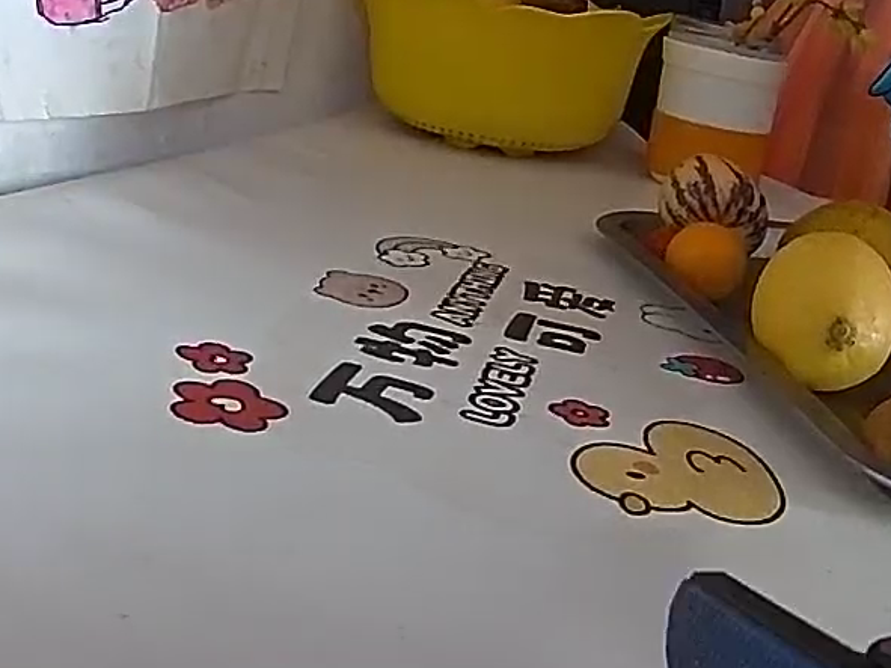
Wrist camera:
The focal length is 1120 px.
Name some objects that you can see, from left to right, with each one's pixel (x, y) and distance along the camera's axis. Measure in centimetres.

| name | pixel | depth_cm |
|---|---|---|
| striped pepino melon | [706, 189] | 48.5 |
| orange fruit | [710, 260] | 44.4 |

